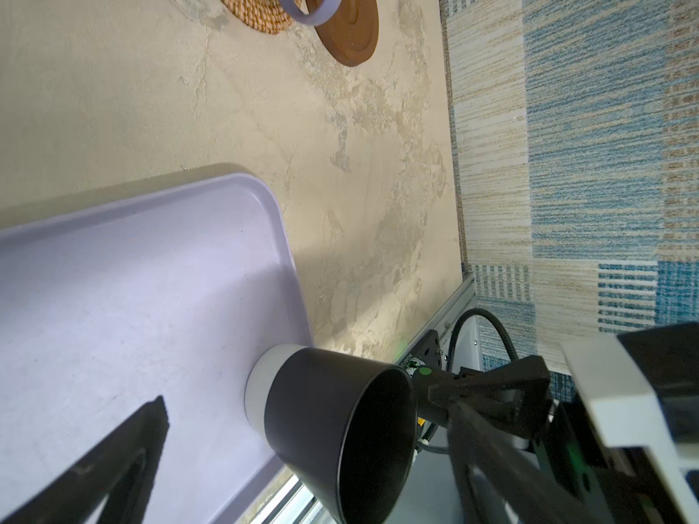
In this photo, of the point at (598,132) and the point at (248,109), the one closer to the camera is the point at (248,109).
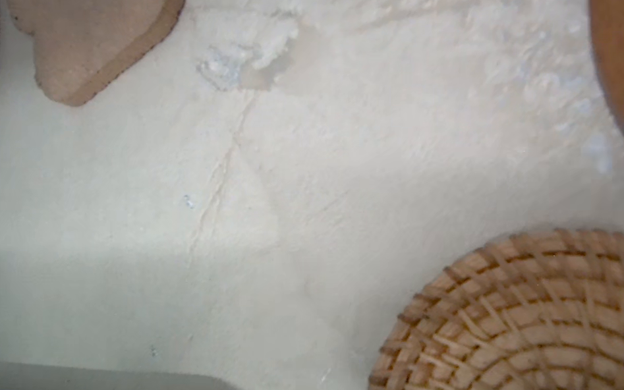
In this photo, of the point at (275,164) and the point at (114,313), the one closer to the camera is the point at (275,164).
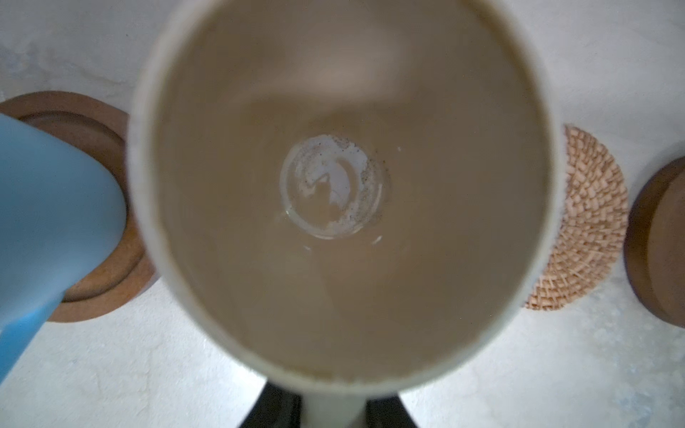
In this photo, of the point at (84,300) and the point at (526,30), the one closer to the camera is the point at (84,300).
